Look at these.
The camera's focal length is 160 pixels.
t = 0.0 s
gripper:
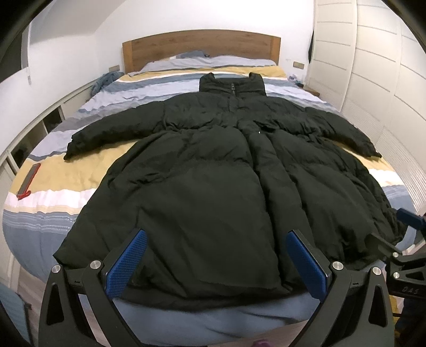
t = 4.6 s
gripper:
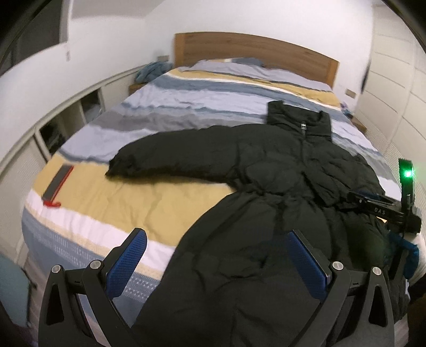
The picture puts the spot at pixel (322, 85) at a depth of 1.185 m.
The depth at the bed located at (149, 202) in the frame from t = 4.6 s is 0.341 m.
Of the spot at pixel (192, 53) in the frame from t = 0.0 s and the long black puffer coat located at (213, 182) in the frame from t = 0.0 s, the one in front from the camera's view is the long black puffer coat located at (213, 182) in the frame from t = 0.0 s.
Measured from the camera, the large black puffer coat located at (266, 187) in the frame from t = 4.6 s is 0.328 m away.
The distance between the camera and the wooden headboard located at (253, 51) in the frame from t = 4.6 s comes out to 1.279 m.
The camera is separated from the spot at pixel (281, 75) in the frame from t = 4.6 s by 1.223 m.
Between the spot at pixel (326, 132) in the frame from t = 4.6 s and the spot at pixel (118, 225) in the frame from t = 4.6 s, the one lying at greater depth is the spot at pixel (326, 132) in the frame from t = 4.6 s.
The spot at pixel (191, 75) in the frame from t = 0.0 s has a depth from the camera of 1.105 m.
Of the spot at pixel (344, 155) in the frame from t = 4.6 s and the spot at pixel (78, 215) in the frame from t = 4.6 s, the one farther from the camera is the spot at pixel (344, 155) in the frame from t = 4.6 s.
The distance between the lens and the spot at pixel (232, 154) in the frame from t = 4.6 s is 0.402 m.
